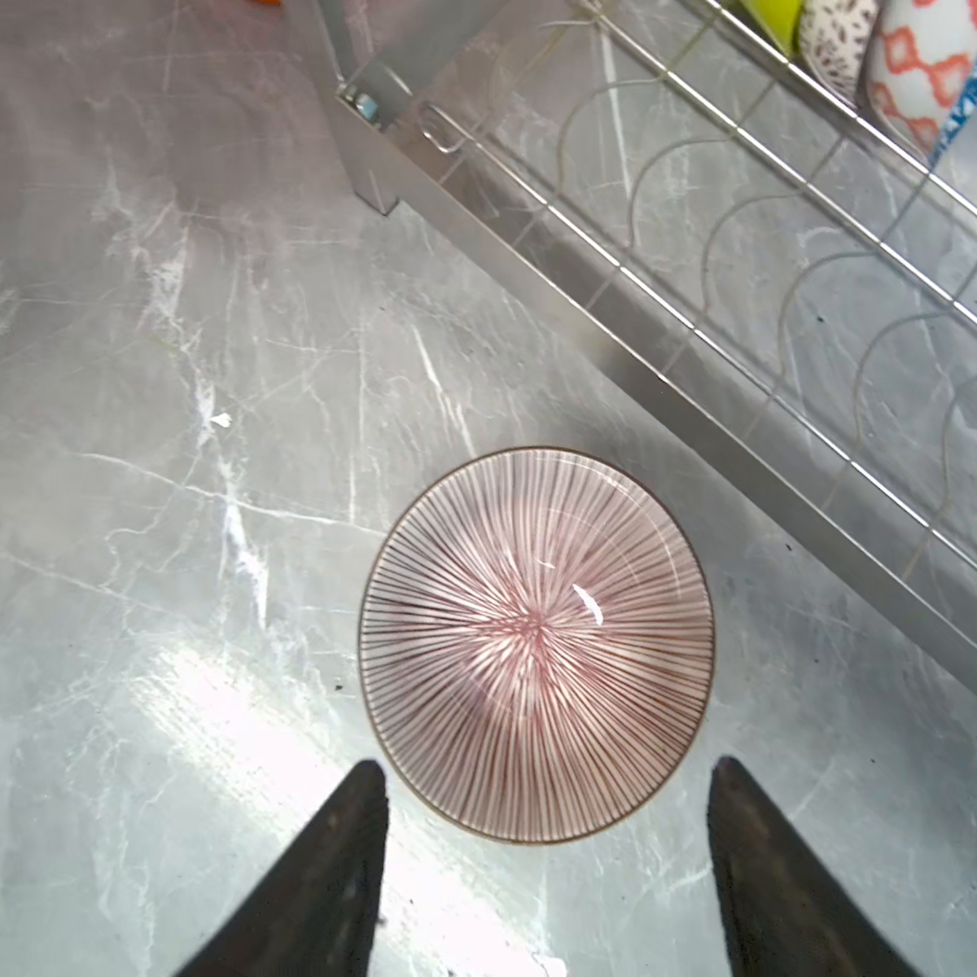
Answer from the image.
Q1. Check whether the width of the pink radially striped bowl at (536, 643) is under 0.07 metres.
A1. no

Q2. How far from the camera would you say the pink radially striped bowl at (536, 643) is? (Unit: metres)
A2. 0.224 metres

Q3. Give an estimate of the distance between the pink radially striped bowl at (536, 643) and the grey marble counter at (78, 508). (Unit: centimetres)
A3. 19.8 centimetres

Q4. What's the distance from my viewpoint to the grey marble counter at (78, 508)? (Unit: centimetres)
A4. 22.9 centimetres

